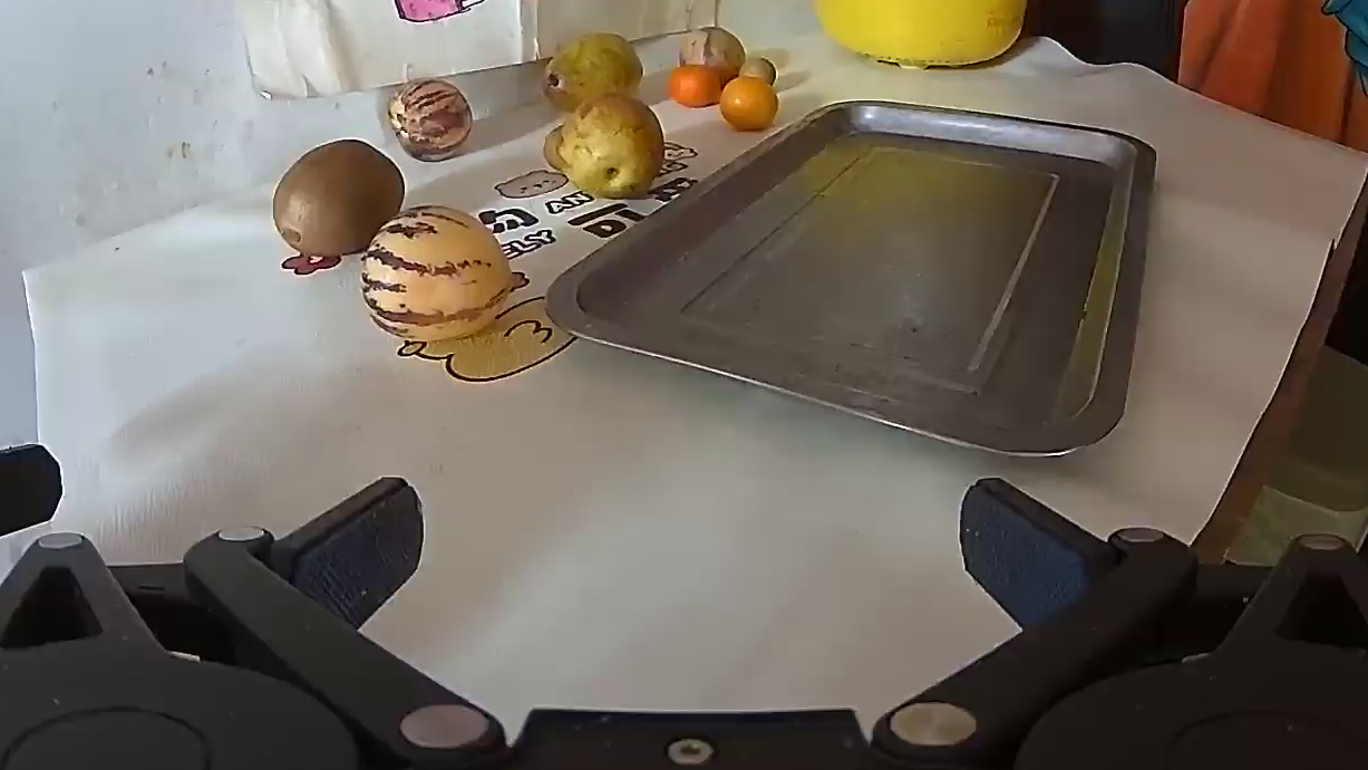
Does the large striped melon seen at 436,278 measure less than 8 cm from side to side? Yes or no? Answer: Yes.
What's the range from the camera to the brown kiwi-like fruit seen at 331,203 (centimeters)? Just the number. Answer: 35.9
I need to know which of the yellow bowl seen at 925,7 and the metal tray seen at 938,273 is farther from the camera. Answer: yellow bowl
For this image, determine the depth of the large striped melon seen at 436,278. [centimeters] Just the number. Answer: 28.1
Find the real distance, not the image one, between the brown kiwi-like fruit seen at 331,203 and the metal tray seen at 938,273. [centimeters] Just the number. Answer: 27.1
